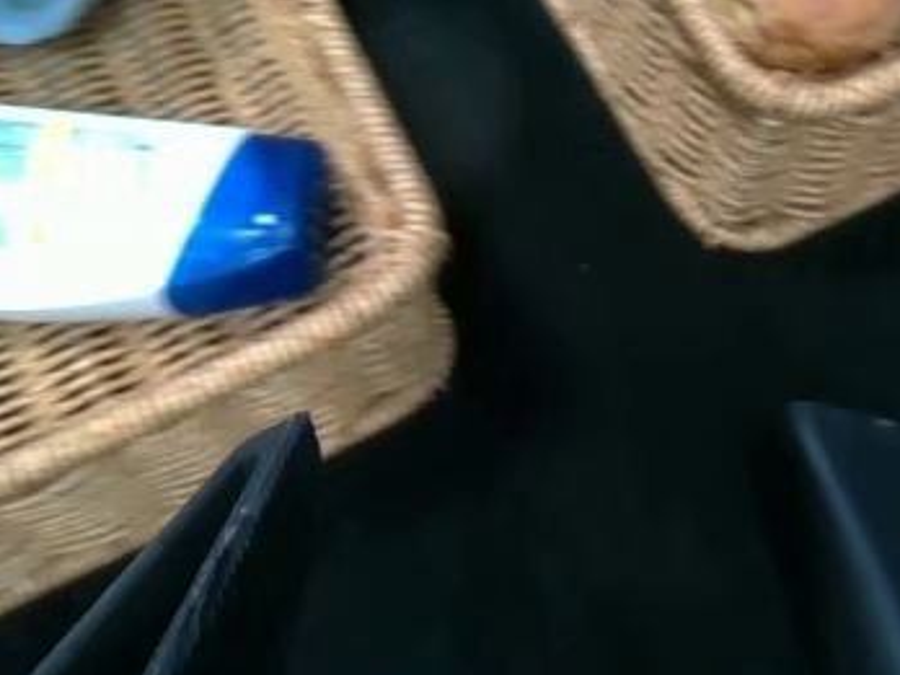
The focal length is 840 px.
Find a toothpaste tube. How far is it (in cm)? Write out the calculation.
Pixel: (9, 174)
Edge pixels: (21, 318), (43, 109)
Span in the image = √((43 − 21)² + (318 − 109)²) = 210 px
Real span ≈ 5.5 cm
Depth = focal length × real span ÷ span in the image = 840 × 5.5 ÷ 210 = 22.0 cm
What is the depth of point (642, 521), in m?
0.24
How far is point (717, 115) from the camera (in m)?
0.23
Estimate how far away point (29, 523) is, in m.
0.20
